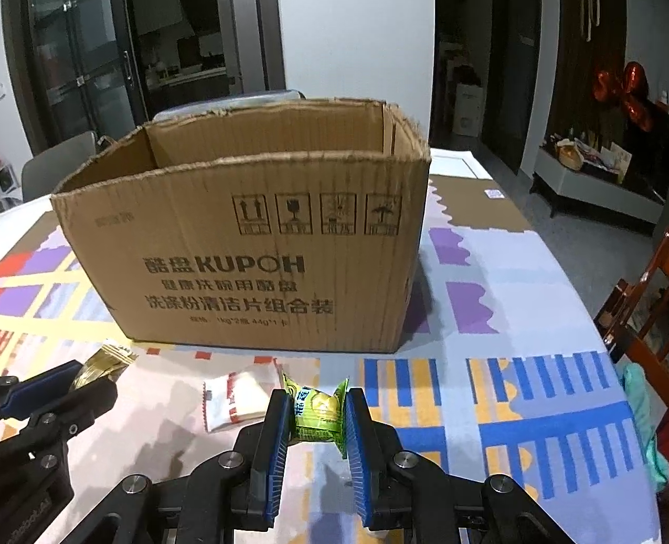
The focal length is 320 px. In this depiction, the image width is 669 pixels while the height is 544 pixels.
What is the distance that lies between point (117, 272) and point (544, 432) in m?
0.322

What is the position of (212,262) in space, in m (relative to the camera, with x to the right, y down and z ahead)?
(-0.070, -0.006, 0.178)

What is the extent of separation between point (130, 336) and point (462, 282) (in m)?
0.307

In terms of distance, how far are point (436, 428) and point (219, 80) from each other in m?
3.484

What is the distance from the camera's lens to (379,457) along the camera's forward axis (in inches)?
2.83

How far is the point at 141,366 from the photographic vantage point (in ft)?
0.738

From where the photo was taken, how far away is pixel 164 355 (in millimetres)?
234

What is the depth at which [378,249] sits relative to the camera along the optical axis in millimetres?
167

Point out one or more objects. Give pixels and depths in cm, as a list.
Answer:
- box (249, 260): 17.6 cm
- green-wrapped snack (316, 415): 10.7 cm

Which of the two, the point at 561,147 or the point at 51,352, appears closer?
the point at 51,352

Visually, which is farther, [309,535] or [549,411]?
[549,411]

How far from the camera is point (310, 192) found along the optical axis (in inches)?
5.79

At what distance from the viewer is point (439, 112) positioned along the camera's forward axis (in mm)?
3035

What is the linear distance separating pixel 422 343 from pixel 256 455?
193 mm

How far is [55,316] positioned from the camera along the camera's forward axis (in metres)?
0.270

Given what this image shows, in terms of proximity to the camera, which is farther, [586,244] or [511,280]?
[586,244]

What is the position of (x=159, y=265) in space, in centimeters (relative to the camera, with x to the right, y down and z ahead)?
(-10.7, -0.6, 18.0)

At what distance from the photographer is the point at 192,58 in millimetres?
2791
